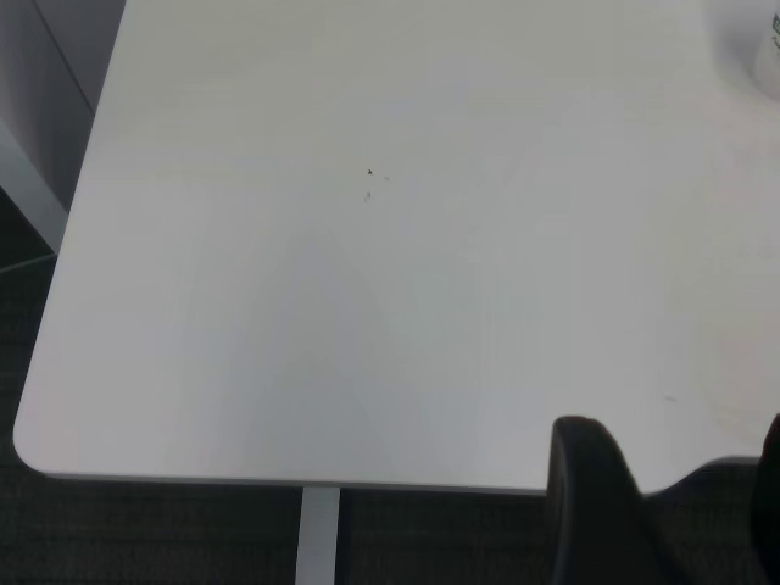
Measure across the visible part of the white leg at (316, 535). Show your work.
True size ≈ 5.9 cm
Opposite edges: (299, 535), (336, 537)
Size in pixels = sqrt((336 - 299)^2 + (537 - 535)^2) = 37 px
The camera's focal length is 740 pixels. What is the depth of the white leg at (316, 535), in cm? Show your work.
Distance from the camera = focal length * true size / size in pixels = 740 * 5.9 / 37 = 118.0 cm
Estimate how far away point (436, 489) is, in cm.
47.2
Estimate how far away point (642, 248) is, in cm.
54.0
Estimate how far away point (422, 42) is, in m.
0.632
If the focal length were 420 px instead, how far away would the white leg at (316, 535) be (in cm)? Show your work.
Distance from the camera = focal length * true size / size in pixels = 420 * 5.9 / 37 = 67.0 cm
